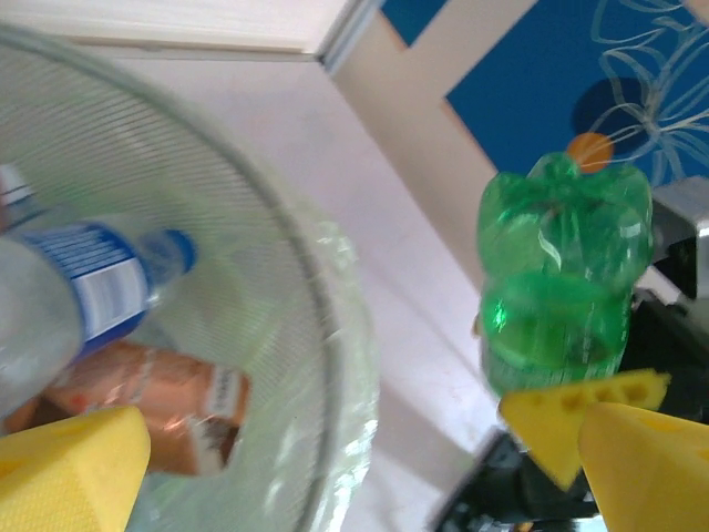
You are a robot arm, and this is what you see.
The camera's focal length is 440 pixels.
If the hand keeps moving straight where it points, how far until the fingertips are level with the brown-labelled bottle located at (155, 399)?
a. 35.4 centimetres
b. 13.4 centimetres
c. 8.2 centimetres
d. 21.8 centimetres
c
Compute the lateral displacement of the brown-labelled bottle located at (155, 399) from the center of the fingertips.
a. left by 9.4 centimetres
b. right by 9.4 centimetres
a
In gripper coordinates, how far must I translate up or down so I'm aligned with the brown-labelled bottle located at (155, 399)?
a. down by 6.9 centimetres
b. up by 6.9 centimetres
a
